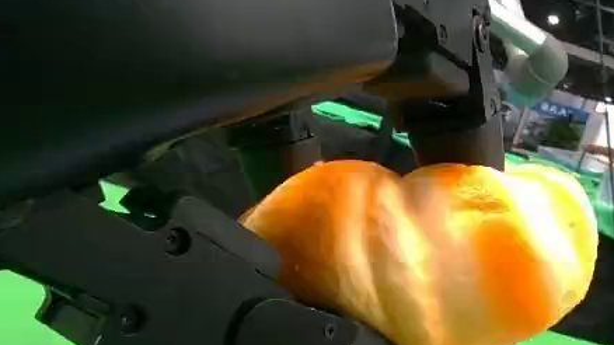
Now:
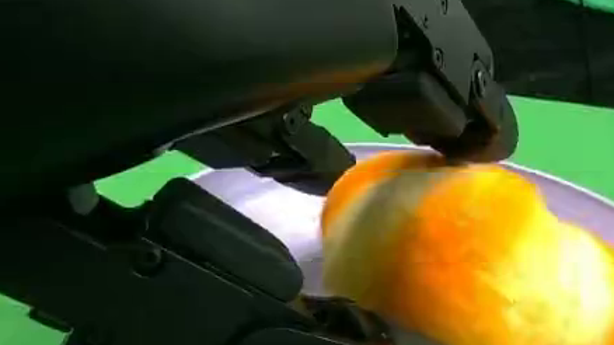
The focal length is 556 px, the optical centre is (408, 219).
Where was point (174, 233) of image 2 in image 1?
on the gripper
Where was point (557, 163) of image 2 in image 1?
out of view
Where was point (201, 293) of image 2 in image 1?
on the gripper
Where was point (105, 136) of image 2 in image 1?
on the gripper
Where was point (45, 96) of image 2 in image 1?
on the gripper
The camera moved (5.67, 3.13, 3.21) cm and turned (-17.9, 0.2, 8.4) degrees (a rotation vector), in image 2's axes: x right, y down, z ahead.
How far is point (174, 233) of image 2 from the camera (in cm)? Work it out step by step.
Match in image 1: it moves with the camera, so can't triangulate
Estimated depth ≈ 8.4 cm
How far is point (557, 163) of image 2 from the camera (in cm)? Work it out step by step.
Match in image 1: out of view, so can't triangulate
Estimated depth ≈ 34.2 cm
